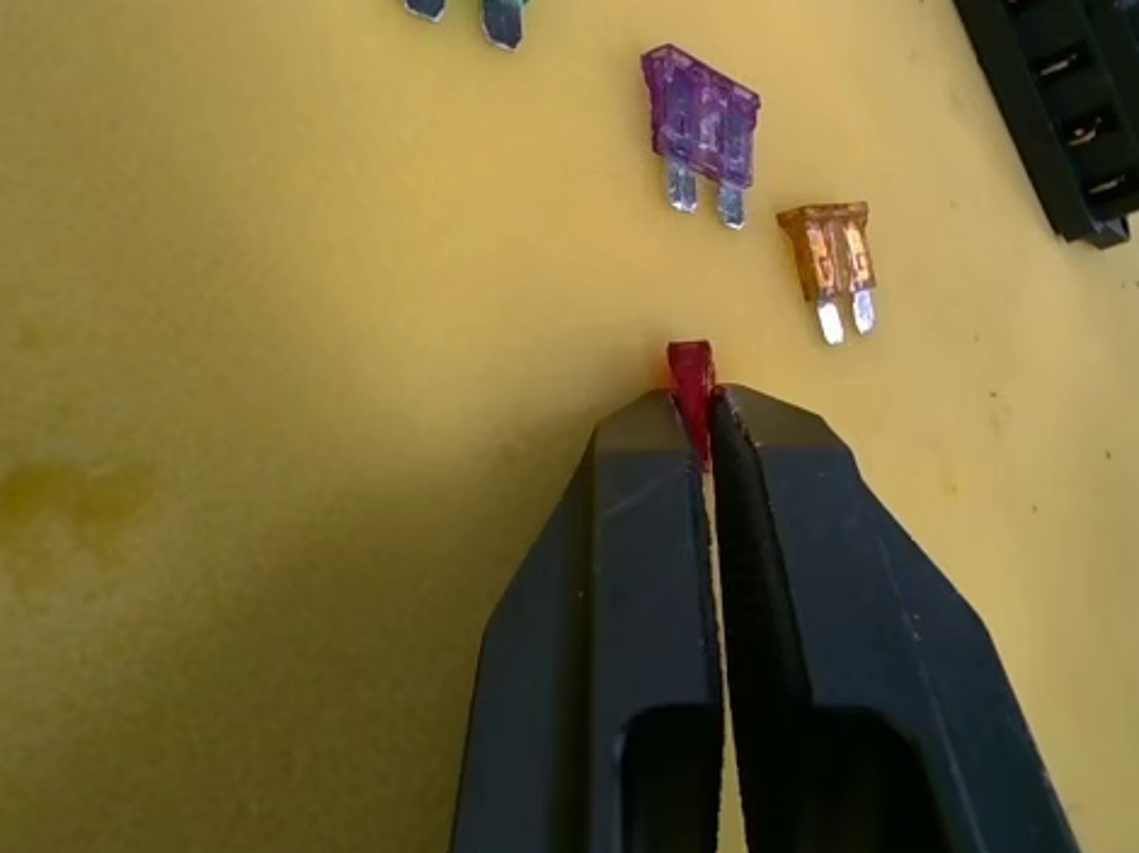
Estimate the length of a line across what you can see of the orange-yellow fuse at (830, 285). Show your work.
Physical span ≈ 1.9 cm
Edges: (822, 207), (836, 342)
Span in the image = √((836 - 822)² + (342 - 207)²) = 136 px
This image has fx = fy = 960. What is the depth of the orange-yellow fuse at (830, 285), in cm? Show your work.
Distance = focal length · physical span / span in the image = 960 · 1.9 / 136 = 13.4 cm
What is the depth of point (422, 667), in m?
0.076
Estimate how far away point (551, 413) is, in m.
0.093
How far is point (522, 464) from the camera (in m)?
0.089
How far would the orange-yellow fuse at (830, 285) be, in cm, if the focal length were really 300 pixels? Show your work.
Distance = focal length · physical span / span in the image = 300 · 1.9 / 136 = 4.2 cm
